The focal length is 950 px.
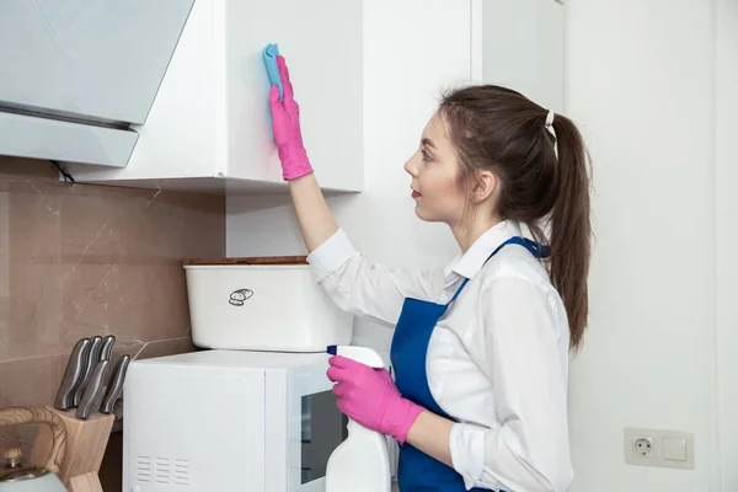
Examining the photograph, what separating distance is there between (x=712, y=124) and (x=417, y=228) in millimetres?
776

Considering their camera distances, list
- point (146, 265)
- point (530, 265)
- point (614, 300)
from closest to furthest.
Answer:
1. point (530, 265)
2. point (146, 265)
3. point (614, 300)

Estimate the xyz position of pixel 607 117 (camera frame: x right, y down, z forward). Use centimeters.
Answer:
(58, -31, 232)

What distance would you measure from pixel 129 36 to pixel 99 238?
47 cm

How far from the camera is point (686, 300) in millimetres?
2229

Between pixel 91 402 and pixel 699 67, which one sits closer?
pixel 91 402

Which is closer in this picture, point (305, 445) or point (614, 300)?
point (305, 445)

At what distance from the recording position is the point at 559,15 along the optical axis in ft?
7.64

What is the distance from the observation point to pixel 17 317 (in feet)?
5.34

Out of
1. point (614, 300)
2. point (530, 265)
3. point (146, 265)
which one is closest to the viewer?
point (530, 265)

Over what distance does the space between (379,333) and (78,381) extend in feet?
2.18

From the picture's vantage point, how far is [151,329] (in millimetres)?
1955

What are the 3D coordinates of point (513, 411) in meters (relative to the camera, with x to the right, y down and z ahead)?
(0.20, 0.23, 1.33)

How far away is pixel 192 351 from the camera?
6.81 feet

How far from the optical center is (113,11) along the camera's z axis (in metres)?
1.44

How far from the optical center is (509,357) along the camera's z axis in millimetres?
1338

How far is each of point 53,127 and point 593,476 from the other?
1522 millimetres

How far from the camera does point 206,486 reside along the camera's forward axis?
5.47 feet

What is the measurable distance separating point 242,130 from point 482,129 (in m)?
0.41

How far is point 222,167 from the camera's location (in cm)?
157

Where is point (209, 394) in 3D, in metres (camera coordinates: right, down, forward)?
(-0.28, 0.26, 1.67)

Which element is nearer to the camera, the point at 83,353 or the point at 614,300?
the point at 83,353

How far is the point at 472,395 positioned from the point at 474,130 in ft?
1.36
